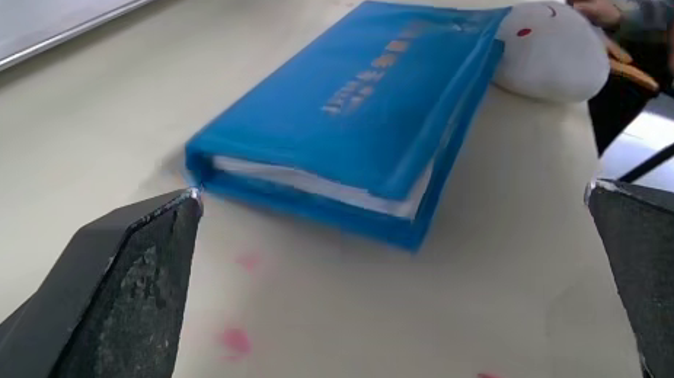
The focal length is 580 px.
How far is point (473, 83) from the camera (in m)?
0.25
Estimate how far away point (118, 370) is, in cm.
6.7
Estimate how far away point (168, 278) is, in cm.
8.6
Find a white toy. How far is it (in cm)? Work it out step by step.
Location: (555, 60)
Edge pixels: (506, 48), (606, 55)
Size in the image = sqrt((606 - 506)^2 + (55 - 48)^2) = 100 px
True size: about 4.9 cm
Depth = focal length * true size / size in the image = 580 * 4.9 / 100 = 28.4 cm
